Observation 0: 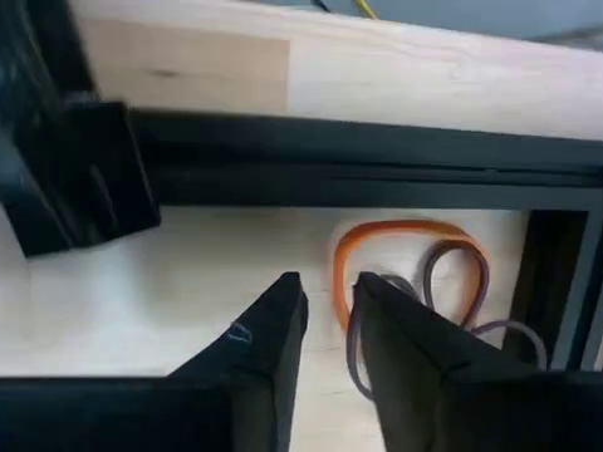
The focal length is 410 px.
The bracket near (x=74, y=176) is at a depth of eight centimetres.
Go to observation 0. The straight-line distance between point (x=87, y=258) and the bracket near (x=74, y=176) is three centimetres.
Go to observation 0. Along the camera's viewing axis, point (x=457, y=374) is six centimetres out.
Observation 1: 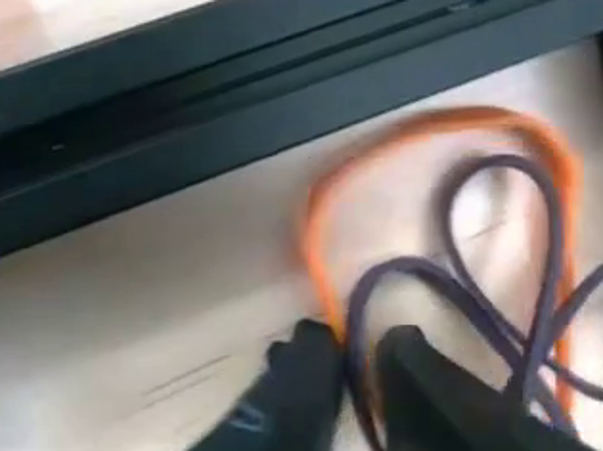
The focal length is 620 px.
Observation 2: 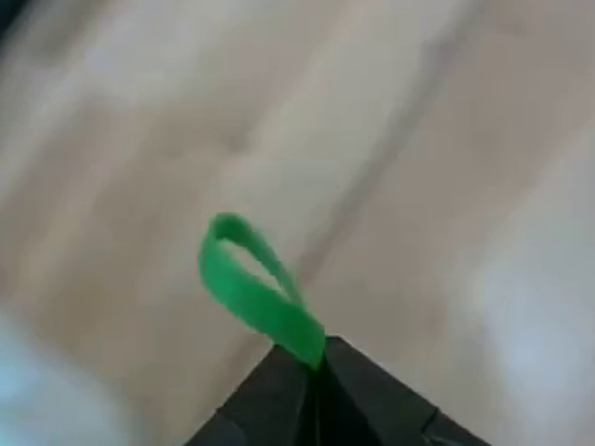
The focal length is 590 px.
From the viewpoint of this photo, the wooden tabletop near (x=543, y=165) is twenty centimetres away.
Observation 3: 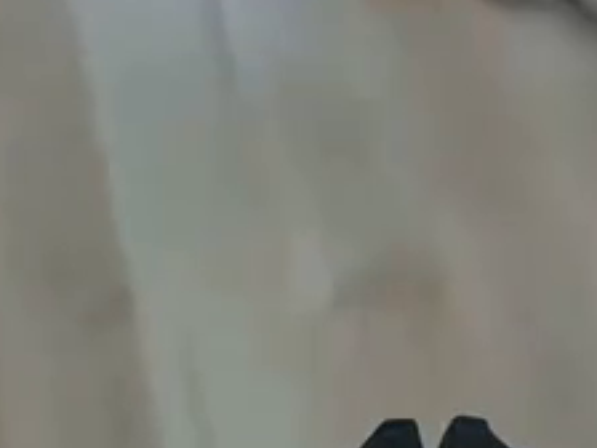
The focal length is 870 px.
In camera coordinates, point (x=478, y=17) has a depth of twenty-eight centimetres.
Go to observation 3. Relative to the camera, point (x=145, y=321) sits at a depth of twenty-five centimetres.
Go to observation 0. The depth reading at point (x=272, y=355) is six centimetres.
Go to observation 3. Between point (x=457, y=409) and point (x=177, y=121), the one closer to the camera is point (x=457, y=409).
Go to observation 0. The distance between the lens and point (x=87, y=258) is ten centimetres.
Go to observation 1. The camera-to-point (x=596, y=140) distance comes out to nine centimetres.
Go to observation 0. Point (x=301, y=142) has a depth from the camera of nine centimetres.
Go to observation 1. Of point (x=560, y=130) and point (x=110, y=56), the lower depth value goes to point (x=110, y=56).
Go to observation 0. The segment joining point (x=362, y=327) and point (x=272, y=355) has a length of four centimetres.
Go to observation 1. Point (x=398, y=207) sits eight centimetres from the camera.
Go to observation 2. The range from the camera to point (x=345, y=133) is twenty centimetres.
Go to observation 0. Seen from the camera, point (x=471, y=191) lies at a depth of eleven centimetres.
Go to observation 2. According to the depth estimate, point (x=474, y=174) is twenty centimetres from the camera.
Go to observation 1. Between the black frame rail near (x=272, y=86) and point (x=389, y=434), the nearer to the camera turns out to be the black frame rail near (x=272, y=86).
